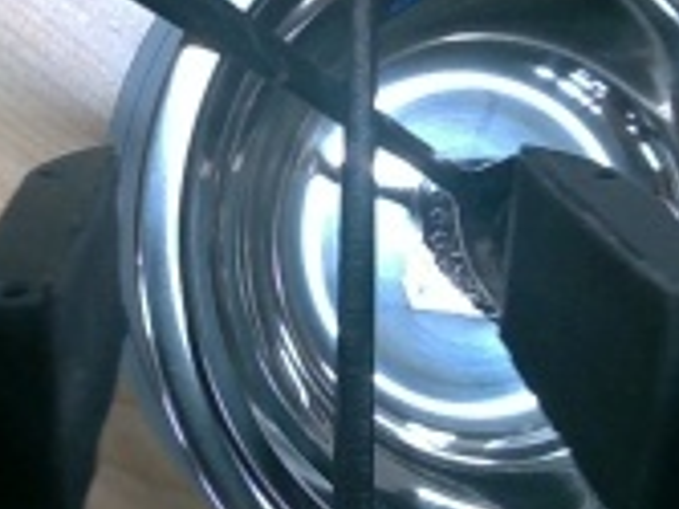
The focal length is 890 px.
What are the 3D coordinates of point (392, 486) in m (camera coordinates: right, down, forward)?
(0.009, 0.043, 0.172)

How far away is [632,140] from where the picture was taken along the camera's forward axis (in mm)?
184

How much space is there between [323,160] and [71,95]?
0.174 feet

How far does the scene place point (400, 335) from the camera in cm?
18.3

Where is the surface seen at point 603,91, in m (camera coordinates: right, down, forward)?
(0.052, -0.033, 0.182)

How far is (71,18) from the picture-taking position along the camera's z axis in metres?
0.173

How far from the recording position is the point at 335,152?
0.560 ft

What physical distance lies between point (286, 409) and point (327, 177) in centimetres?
4.8

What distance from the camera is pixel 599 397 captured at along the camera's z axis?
0.285 feet

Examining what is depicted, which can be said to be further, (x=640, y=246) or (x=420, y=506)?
(x=420, y=506)

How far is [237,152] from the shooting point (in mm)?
145

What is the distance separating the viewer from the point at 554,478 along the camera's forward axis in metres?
0.180

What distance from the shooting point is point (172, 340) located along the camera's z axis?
0.420 ft

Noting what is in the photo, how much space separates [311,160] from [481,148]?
37mm

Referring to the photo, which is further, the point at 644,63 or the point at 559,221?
the point at 644,63

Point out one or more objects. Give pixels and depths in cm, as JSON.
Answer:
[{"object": "steel bowl", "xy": [676, 2], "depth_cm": 16.6}]

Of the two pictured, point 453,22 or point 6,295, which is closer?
point 6,295

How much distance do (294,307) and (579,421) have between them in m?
0.084
